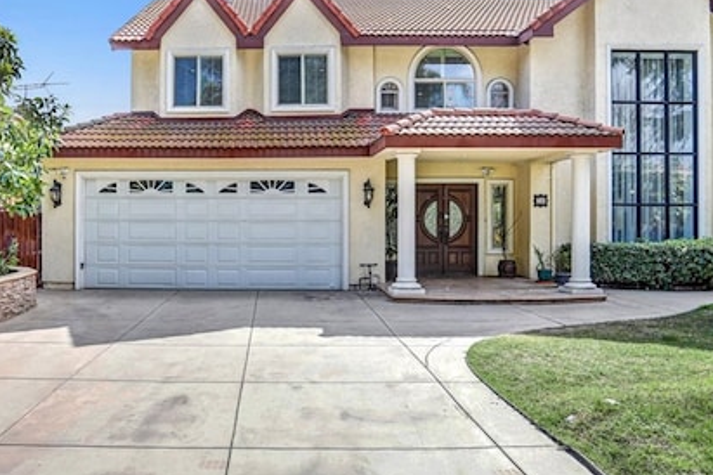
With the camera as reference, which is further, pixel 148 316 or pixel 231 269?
pixel 231 269

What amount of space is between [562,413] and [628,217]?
11.2 meters

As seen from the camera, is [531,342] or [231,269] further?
[231,269]

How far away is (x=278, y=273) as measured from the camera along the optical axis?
1521 cm

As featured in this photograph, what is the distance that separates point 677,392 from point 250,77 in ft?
44.7

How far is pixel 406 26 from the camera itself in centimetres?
1661

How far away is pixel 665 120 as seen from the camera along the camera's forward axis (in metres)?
15.5

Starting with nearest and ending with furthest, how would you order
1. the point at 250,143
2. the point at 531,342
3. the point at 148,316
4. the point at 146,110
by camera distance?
the point at 531,342 → the point at 148,316 → the point at 250,143 → the point at 146,110

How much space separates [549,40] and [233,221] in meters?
9.09

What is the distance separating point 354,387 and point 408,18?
13369mm

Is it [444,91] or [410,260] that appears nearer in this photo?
[410,260]

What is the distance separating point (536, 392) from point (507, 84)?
456 inches

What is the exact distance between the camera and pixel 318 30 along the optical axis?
16.0 meters

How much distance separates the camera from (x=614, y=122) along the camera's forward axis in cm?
1554

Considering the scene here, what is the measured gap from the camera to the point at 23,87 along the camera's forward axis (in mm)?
12983

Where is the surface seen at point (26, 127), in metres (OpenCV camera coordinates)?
(-5.71, -1.94, 11.71)

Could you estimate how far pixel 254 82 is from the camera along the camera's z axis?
16782 millimetres

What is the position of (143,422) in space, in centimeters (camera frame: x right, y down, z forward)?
(-189, 166, 599)

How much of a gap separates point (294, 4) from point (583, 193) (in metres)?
8.62

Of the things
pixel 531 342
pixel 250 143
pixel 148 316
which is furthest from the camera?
pixel 250 143

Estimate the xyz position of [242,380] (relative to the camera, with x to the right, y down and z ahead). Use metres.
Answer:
(-1.26, 1.60, 7.31)

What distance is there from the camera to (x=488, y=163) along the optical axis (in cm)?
1668

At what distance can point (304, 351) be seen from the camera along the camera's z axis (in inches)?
343
